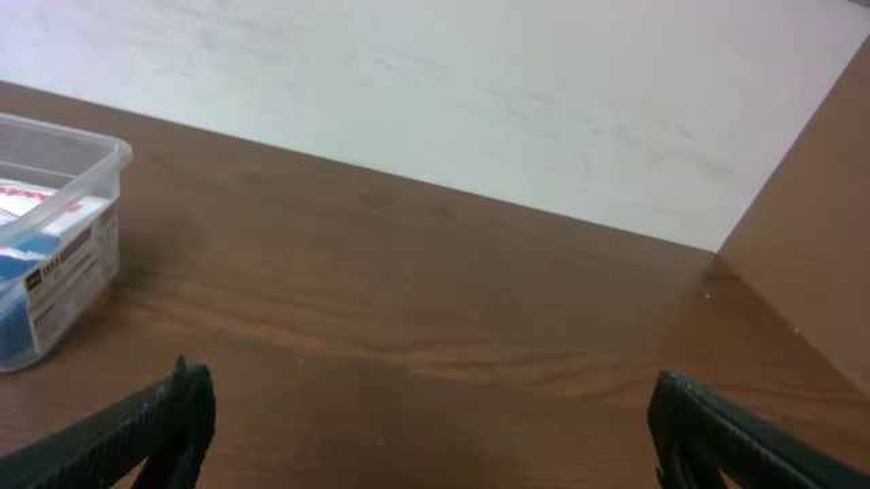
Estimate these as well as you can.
Relative to the gripper, is the container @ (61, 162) on the left?
=> Yes
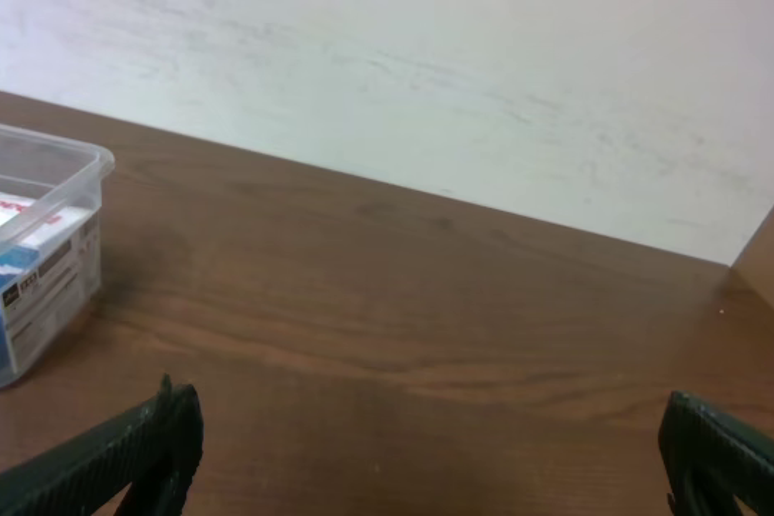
Relative to the gripper, is the container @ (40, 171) on the left?
=> Yes
